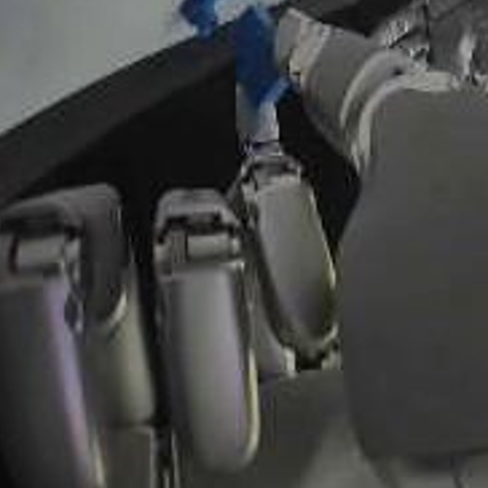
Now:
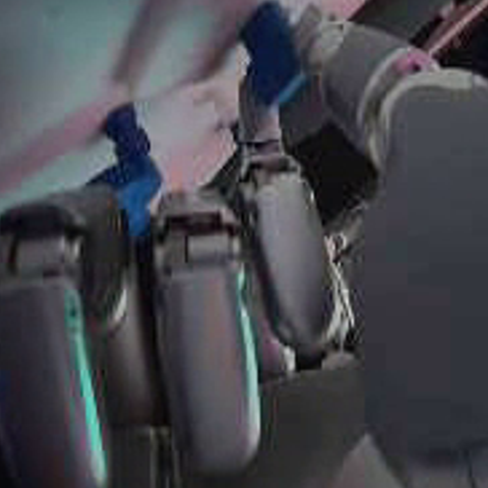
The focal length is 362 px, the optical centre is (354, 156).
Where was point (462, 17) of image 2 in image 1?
out of view
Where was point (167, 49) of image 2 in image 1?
out of view
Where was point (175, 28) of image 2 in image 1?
out of view
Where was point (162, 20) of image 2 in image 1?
out of view
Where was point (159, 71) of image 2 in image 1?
out of view
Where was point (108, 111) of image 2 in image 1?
out of view
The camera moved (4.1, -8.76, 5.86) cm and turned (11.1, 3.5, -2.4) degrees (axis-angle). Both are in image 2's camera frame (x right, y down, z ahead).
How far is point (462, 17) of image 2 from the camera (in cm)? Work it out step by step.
In image 1: out of view, so can't triangulate
Depth by eye ≈ 143.2 cm
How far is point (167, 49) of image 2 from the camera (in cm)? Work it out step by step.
In image 1: out of view, so can't triangulate
Depth by eye ≈ 10.2 cm
